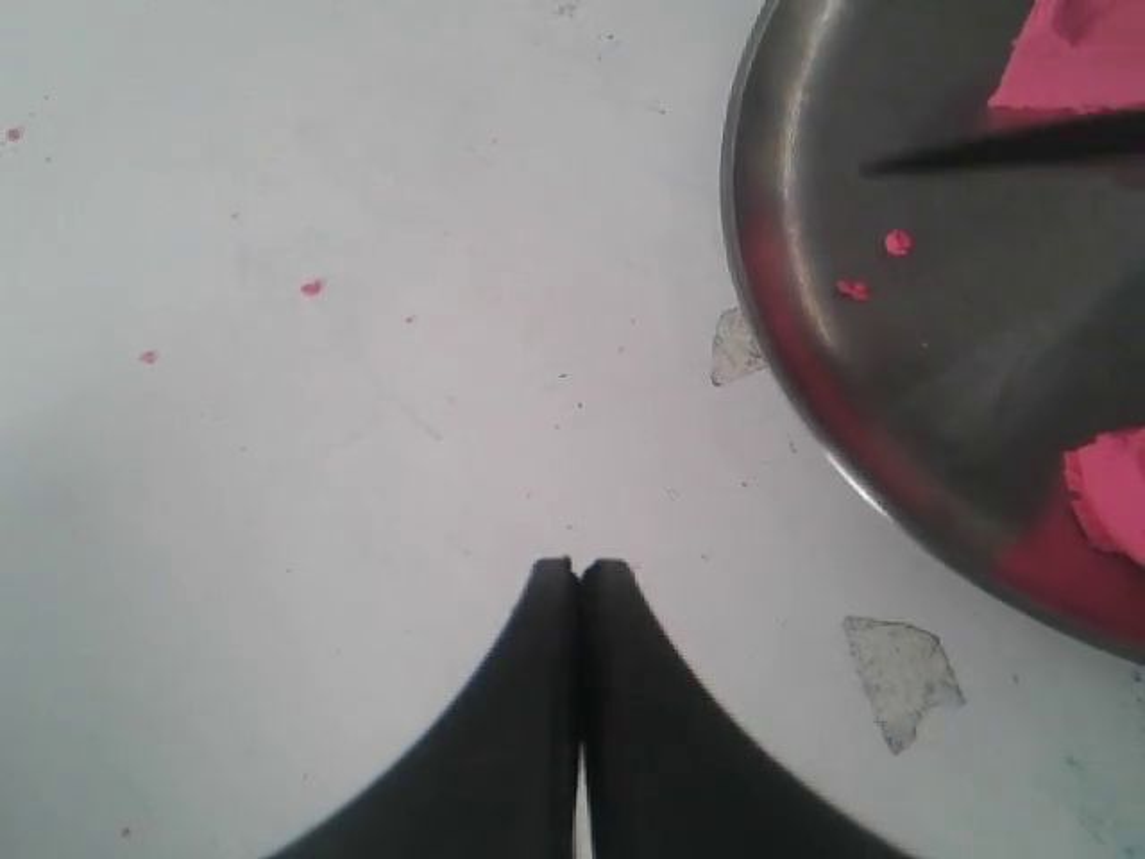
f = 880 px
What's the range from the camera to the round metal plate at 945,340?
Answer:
About 230 mm from the camera.
